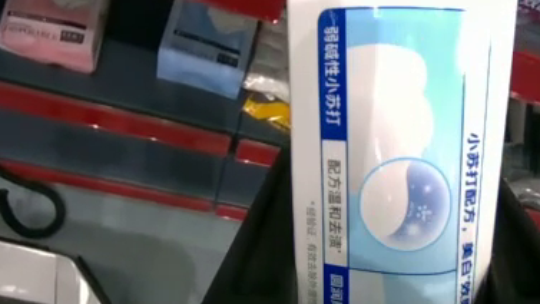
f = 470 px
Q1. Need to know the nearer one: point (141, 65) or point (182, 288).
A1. point (141, 65)

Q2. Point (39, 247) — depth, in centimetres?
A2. 90

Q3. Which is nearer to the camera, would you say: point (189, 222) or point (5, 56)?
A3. point (5, 56)

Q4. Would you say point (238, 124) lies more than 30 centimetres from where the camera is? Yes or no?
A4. Yes.

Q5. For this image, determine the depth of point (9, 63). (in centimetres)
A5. 69

